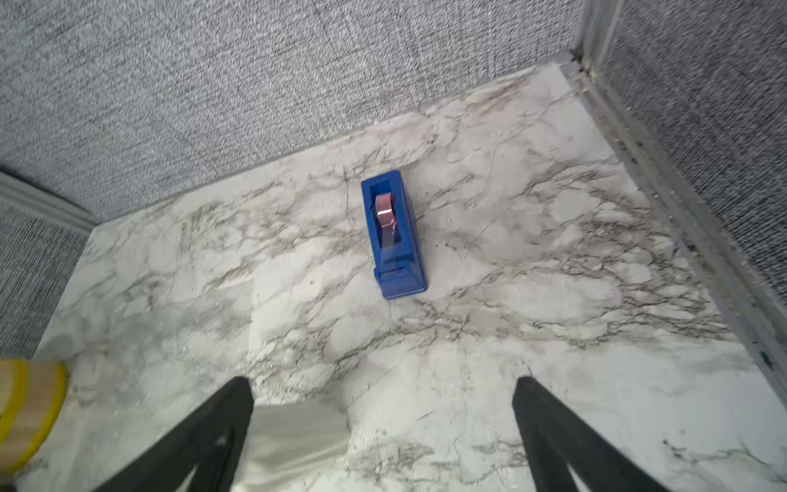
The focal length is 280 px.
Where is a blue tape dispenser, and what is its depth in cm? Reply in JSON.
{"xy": [400, 275], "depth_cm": 32.7}
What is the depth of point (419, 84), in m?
0.512
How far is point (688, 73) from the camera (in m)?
0.333
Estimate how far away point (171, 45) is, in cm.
43.0
